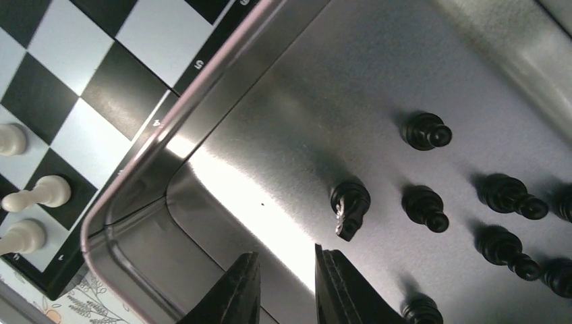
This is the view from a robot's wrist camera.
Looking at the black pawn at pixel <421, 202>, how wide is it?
15 mm
